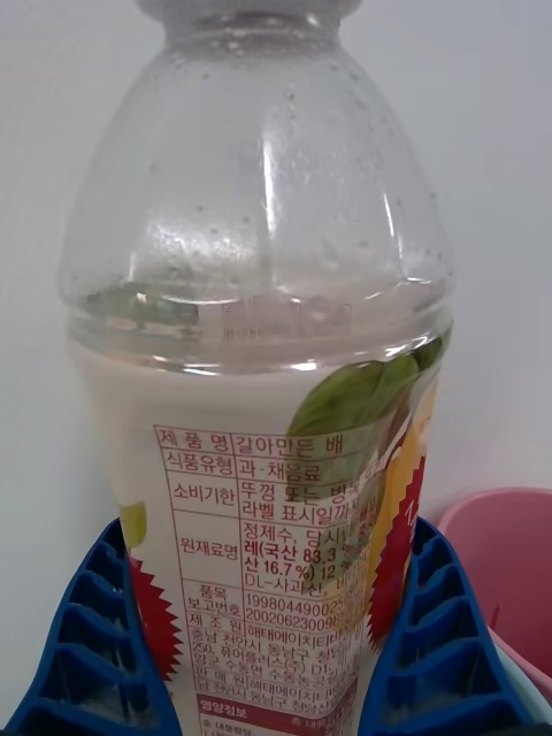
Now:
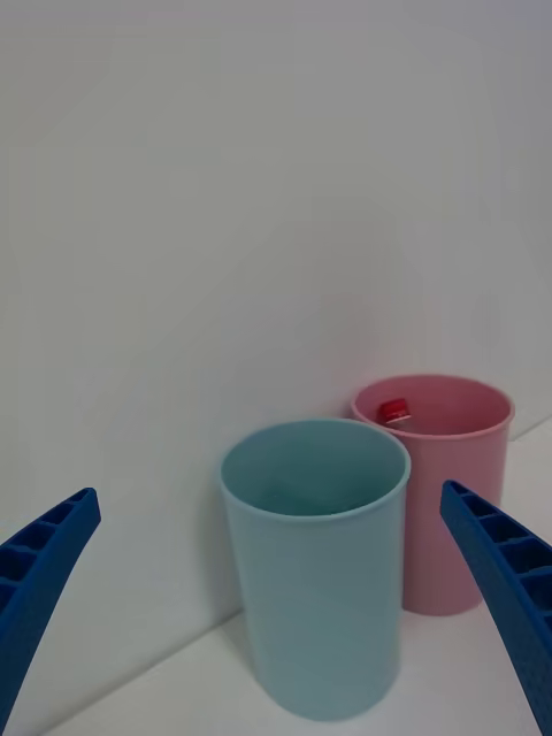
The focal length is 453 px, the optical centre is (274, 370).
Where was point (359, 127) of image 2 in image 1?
out of view
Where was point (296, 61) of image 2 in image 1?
out of view
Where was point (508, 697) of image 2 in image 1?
out of view
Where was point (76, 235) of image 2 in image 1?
out of view
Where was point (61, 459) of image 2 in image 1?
out of view
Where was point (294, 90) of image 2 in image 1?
out of view
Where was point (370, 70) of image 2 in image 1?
out of view
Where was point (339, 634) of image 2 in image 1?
out of view
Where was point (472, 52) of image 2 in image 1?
out of view
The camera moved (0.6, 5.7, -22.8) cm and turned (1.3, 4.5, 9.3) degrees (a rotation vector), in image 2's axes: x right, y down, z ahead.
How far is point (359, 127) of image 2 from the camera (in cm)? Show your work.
Same point in image 1: out of view, so can't triangulate
Estimated depth ≈ 46.4 cm
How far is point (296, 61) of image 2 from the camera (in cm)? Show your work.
Same point in image 1: out of view, so can't triangulate
Estimated depth ≈ 41.1 cm
